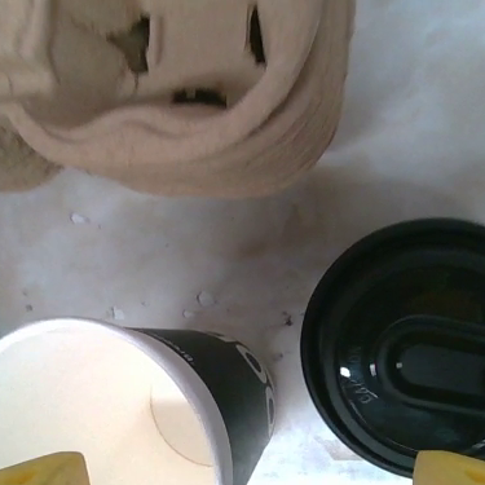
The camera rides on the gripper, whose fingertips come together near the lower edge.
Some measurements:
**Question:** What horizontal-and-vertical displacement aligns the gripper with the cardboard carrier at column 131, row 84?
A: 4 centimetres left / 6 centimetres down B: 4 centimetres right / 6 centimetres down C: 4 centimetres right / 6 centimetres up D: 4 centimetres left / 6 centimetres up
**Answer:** D

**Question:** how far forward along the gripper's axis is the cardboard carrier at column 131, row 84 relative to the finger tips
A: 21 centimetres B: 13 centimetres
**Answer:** B

